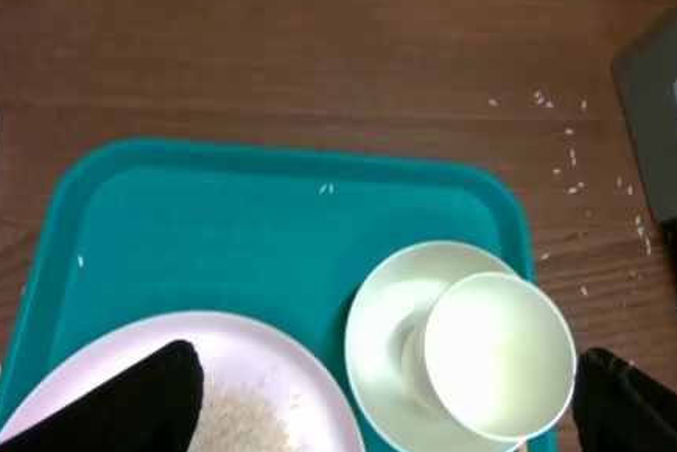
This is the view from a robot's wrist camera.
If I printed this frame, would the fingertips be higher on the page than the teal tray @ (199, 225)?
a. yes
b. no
b.
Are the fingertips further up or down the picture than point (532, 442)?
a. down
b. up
b.
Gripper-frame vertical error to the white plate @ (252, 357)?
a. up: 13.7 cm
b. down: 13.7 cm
b.
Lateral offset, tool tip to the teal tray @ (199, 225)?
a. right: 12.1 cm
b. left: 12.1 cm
b.
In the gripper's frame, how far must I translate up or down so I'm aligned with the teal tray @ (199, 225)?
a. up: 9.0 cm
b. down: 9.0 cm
b.
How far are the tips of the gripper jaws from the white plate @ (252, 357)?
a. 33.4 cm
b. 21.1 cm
b.
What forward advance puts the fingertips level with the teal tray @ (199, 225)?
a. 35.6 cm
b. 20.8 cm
b.
